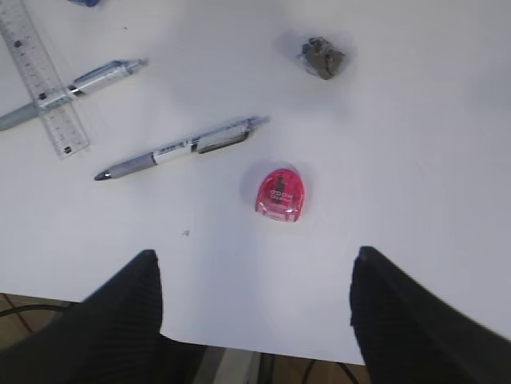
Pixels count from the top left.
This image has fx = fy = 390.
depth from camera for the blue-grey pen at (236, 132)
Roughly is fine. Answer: 312 millimeters
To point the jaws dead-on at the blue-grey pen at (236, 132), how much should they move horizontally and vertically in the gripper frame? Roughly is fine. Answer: 9 millimeters to the left and 24 millimeters down
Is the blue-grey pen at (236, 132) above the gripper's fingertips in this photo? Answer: yep
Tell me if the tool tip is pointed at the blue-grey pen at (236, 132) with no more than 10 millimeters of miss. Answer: nope
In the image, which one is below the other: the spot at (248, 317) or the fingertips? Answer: the spot at (248, 317)
